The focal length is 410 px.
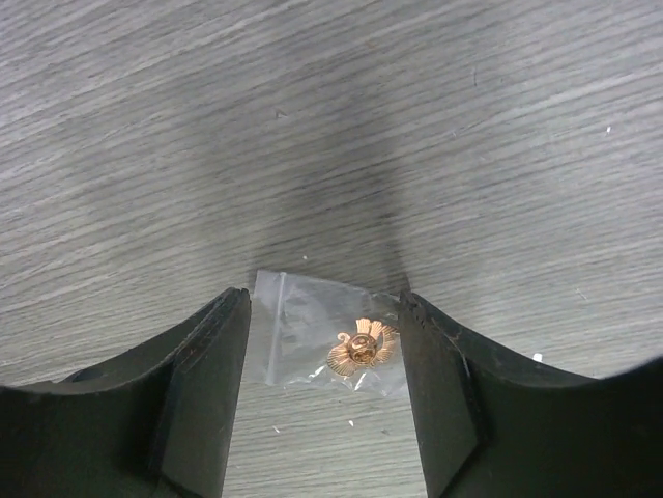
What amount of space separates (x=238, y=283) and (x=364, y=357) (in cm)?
5.6

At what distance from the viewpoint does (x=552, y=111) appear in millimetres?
123

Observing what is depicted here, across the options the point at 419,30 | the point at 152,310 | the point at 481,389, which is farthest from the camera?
the point at 152,310

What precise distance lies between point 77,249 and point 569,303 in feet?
0.62

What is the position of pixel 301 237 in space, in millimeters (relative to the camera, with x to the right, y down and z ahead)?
(-11, -5, 149)

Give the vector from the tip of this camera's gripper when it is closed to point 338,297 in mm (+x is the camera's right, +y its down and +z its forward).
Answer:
(6, -1, 5)

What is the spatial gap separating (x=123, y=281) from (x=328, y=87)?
0.11 metres

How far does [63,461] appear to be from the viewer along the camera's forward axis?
5.1cm

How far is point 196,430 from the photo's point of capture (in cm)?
9.1

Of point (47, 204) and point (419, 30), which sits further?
point (47, 204)

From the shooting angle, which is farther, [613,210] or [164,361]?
[613,210]

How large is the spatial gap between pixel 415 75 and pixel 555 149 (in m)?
0.05

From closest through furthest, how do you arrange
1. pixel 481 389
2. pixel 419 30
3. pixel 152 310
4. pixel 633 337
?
pixel 481 389
pixel 419 30
pixel 633 337
pixel 152 310

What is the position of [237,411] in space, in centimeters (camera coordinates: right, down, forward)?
(-4.3, 7.2, 18.2)

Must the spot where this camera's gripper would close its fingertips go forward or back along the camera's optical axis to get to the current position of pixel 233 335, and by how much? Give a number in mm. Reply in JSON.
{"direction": "back", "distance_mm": 22}

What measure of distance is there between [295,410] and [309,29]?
0.484 ft

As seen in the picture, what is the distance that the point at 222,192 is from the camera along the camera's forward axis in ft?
0.48

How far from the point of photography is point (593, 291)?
140 mm

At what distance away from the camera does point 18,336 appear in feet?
0.61

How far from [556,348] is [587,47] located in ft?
0.33

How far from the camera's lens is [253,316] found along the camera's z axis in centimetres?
16.4

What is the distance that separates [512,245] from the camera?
0.14 m

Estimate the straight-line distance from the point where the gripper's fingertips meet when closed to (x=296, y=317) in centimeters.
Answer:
1.8

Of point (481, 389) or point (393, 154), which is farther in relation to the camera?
point (393, 154)

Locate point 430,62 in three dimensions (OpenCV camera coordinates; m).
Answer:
(0.030, -0.057, 0.123)

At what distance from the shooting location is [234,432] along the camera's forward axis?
7.35 inches

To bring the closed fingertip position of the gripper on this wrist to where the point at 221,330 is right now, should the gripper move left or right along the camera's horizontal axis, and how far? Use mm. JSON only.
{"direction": "left", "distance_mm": 27}
